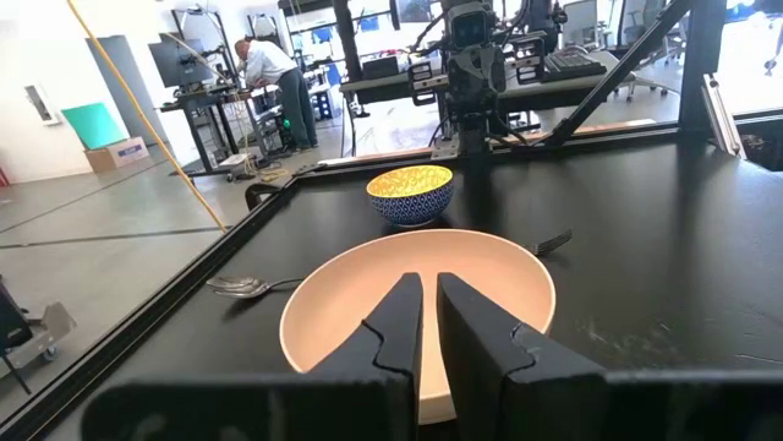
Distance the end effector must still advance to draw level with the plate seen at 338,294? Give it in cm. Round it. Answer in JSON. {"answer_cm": 23}
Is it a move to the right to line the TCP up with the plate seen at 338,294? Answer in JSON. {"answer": false}
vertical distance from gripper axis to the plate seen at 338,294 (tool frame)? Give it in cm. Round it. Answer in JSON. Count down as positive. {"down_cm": 13}
